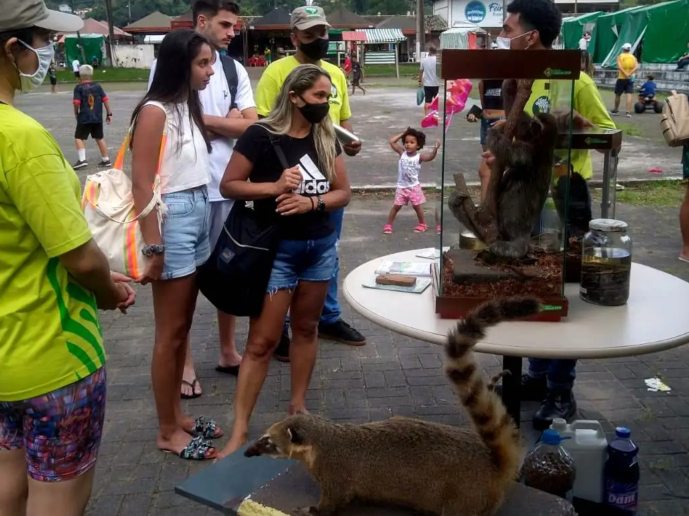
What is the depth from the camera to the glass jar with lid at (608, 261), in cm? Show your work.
Opposite edges: (608, 218), (603, 305)
Actual span parallel to the image plane ≈ 34.0 cm
Apparent span = √((608 - 603)² + (305 - 218)²) = 87 px
Focal length ≈ 730 px
Depth = focal length · actual span / apparent span = 730 · 34.0 / 87 = 285.3 cm
